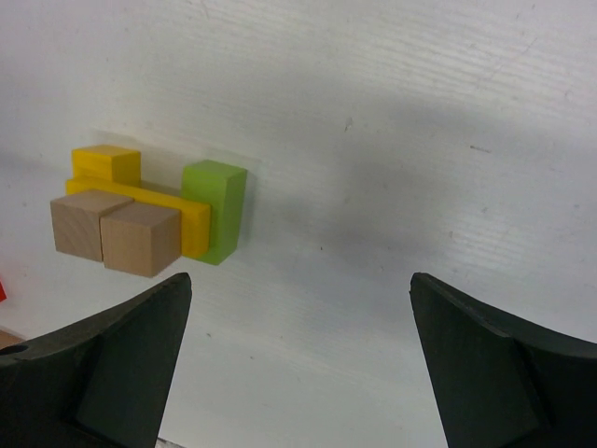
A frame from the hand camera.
Turned upside down, would this picture show the yellow wooden block at pixel (106, 162) on the gripper's left? No
If I tell someone standing where the camera is to look right of the green block at pixel (212, 182) to find the yellow wooden block at pixel (106, 162), is that correct advice? No
